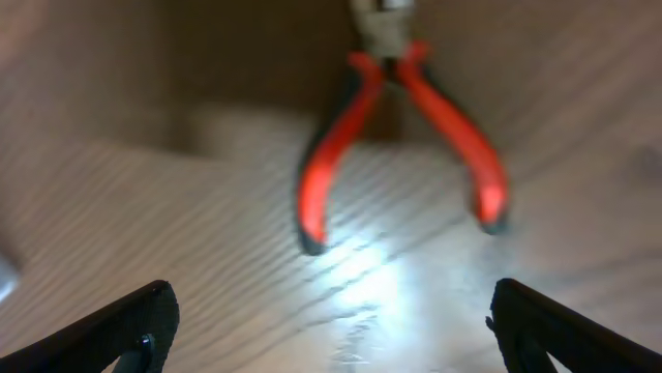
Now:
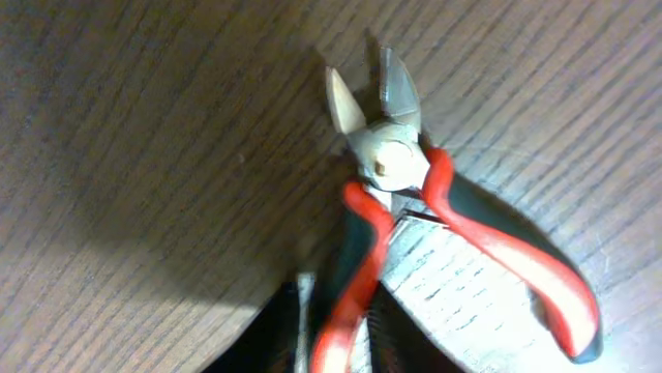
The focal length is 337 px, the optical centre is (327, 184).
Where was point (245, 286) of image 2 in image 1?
[257, 126]
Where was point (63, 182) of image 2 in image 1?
[158, 24]
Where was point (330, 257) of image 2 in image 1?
[319, 114]
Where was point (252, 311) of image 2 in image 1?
[258, 148]
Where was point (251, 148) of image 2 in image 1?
[281, 21]
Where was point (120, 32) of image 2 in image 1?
out of view
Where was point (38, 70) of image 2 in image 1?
out of view
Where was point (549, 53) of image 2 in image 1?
out of view
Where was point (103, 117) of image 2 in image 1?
out of view
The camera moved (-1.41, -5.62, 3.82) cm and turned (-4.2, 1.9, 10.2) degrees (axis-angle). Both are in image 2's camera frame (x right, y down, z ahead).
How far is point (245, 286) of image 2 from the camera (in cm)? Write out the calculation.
Same point in image 1: (257, 126)
Lens distortion: small
Without the rotation = (257, 126) rotated by (4.2, -1.9, -10.2) degrees = (233, 114)
Shift in y = 114 - 286 = -172 px
Pixels from centre = 114 - 184 = -70 px
Depth = (focal length × move down - pixels from centre × move ahead) / shift = (337 × (-5.62) - (-70) × 3.82) / (-172) = (-1893.94 - (-267.4)) / (-172) = -1626.54 / (-172) = 9.5 cm
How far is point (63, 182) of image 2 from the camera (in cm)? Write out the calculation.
Same point in image 1: (158, 24)
Lens distortion: small
Without the rotation = (158, 24) rotated by (4.2, -1.9, -10.2) degrees = (108, 25)
Shift in y = 25 - 182 = -157 px
Pixels from centre = 25 - 184 = -159 px
Depth = (focal length × move down - pixels from centre × move ahead) / shift = (337 × (-5.62) - (-159) × 3.82) / (-157) = (-1893.94 - (-607.38)) / (-157) = -1286.56 / (-157) = 8.2 cm
